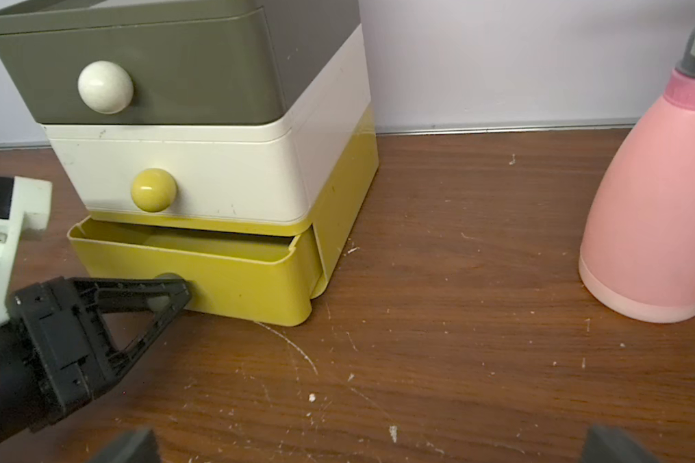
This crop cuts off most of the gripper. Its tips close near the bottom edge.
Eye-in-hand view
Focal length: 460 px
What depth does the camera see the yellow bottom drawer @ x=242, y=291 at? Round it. 34 centimeters
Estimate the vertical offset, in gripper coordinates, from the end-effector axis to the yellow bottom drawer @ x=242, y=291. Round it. 12 centimeters down
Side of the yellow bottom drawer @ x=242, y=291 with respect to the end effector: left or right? Left
